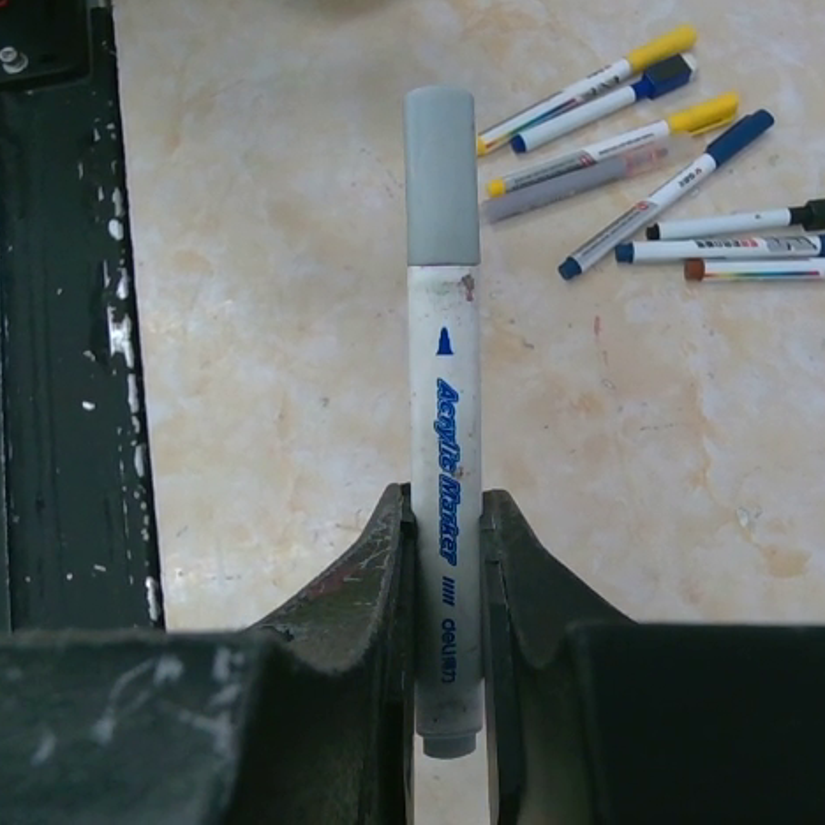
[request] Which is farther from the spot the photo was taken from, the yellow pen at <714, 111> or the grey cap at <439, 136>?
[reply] the yellow pen
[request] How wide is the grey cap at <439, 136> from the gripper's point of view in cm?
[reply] roughly 1.2 centimetres
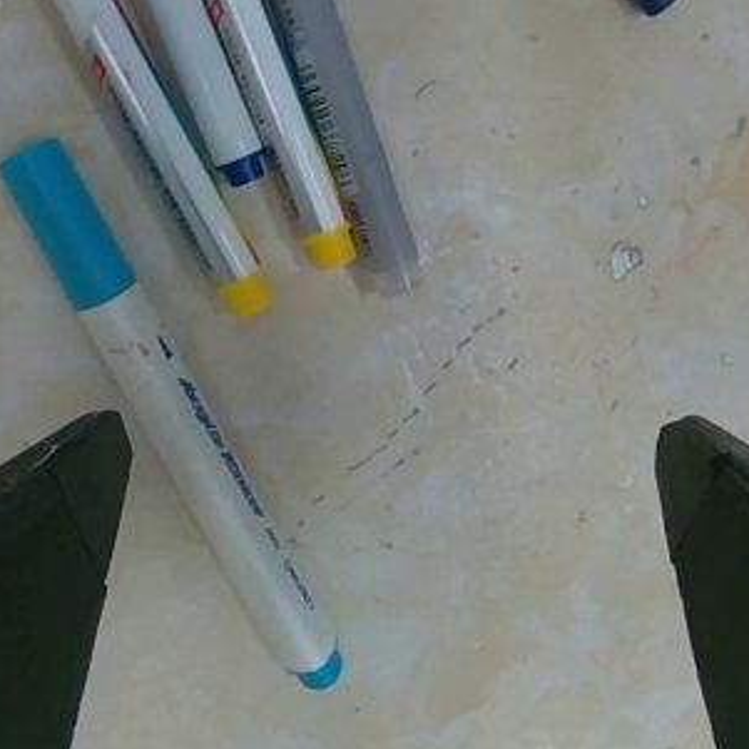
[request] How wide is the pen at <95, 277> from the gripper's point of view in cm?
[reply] roughly 1.3 centimetres
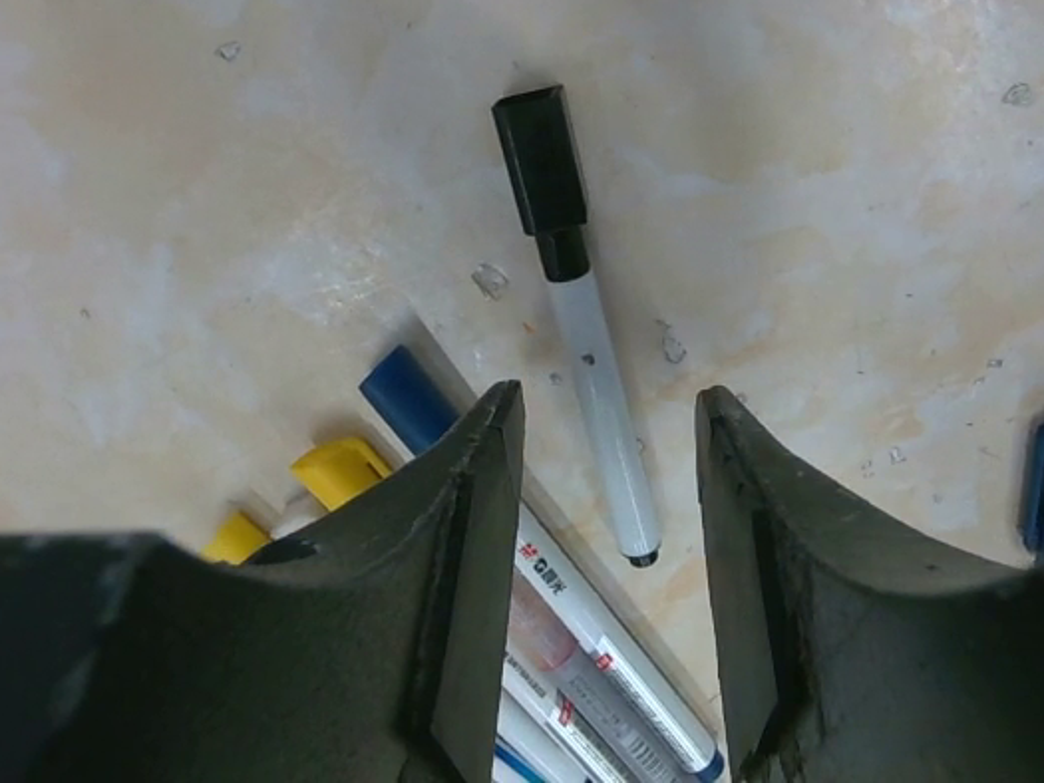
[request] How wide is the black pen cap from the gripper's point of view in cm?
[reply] roughly 1.2 centimetres
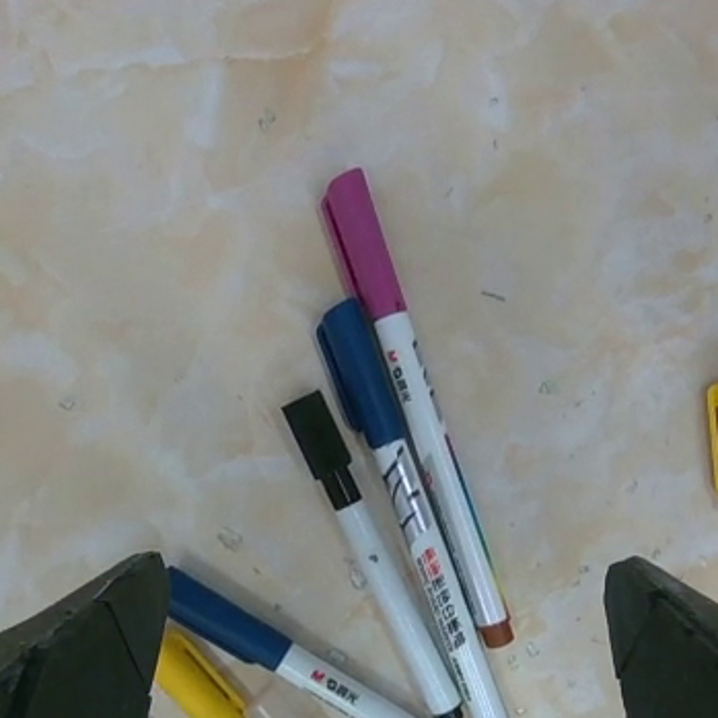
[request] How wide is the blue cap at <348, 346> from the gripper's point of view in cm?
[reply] roughly 1.5 centimetres
